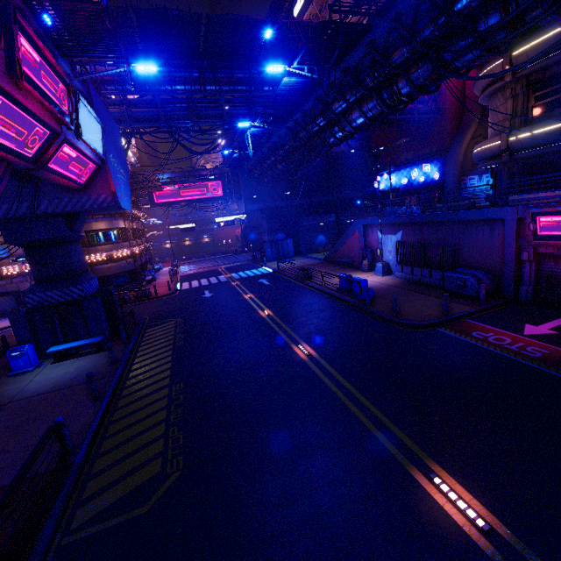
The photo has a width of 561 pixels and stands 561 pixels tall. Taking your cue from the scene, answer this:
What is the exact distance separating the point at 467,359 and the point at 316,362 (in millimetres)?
5455

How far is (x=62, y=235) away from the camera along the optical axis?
14.8 metres

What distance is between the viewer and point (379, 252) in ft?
75.0

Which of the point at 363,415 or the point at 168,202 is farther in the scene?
the point at 168,202

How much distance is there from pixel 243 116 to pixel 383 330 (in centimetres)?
2137

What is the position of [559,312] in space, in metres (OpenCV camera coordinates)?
(12.66, 1.45, 12.72)

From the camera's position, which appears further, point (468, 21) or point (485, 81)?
point (485, 81)

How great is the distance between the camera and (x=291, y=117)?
1936cm

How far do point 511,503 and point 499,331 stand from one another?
829cm

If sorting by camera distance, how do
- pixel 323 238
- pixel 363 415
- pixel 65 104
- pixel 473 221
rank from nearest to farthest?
1. pixel 363 415
2. pixel 65 104
3. pixel 473 221
4. pixel 323 238

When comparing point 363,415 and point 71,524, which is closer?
point 71,524

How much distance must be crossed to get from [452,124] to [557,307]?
25.8 metres

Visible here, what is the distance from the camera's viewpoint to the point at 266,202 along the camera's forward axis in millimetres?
37188

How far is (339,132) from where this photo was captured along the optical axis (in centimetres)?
1842

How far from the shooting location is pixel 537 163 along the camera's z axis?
17.6 m

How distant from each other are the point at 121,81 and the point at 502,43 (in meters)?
23.5

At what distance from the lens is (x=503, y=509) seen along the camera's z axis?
17.2 feet

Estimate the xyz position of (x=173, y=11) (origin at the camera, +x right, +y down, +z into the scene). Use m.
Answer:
(-6.69, -16.75, 17.48)

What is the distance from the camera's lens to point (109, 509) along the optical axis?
20.7 feet

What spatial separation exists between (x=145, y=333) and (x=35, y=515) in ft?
38.9

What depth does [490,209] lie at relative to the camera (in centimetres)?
1459

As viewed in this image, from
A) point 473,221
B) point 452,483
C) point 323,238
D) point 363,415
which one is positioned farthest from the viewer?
point 323,238

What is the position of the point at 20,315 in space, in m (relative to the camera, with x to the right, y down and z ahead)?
(-13.33, 1.78, 14.38)
